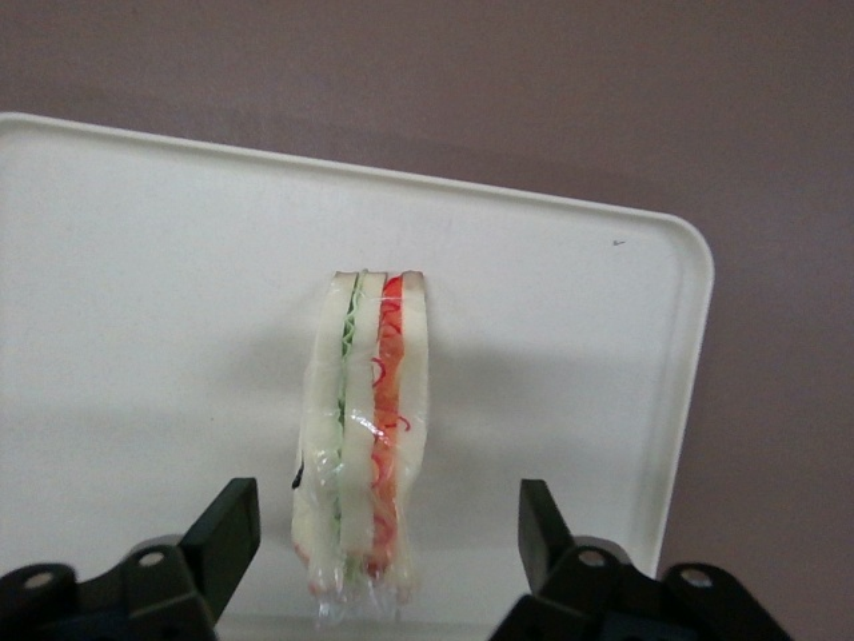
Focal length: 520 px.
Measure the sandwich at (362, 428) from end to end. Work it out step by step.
Real size ≈ 14.9 cm
Endpoints: (342, 613), (380, 272)
Size in pixels = √((380 − 342)² + (613 − 272)²) = 343 px
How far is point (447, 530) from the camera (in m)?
0.288
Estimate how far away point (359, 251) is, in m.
0.263
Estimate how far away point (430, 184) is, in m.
0.263
